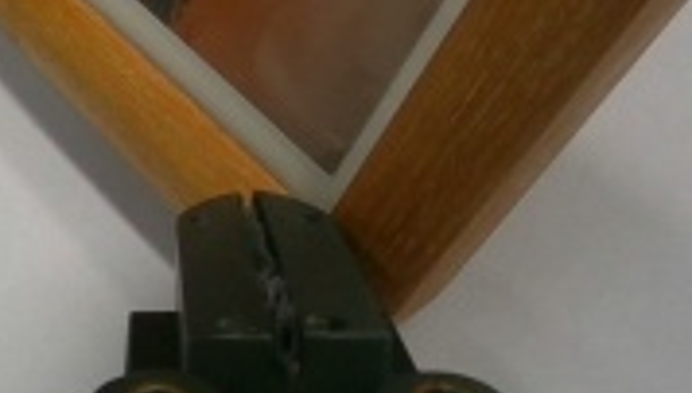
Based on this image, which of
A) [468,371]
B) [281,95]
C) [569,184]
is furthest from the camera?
[569,184]

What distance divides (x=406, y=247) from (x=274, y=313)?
16 mm

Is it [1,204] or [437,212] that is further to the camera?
[1,204]

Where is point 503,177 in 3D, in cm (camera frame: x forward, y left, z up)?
(8.8, -1.5, 0.2)

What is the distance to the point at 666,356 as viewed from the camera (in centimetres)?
12.8

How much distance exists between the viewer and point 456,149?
9.0 centimetres

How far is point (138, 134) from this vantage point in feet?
0.36

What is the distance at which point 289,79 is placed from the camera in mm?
103

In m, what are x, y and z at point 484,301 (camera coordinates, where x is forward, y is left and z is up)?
(0.128, -0.019, -0.015)

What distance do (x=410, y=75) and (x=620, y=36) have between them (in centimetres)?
2.2

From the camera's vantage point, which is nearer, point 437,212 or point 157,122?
point 437,212

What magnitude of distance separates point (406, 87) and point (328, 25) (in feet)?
0.04

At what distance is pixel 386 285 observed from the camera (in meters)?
0.09

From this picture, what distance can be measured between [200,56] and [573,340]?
6.6cm

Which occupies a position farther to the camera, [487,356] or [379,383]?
[487,356]

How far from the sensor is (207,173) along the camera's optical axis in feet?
0.31

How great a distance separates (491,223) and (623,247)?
54 mm

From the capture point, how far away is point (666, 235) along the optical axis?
0.14 metres

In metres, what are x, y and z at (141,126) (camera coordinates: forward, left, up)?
(0.111, 0.027, 0.009)

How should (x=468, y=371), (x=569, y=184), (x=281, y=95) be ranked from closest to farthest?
(x=281, y=95), (x=468, y=371), (x=569, y=184)

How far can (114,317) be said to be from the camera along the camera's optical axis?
117 mm

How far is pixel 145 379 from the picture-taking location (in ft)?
0.22
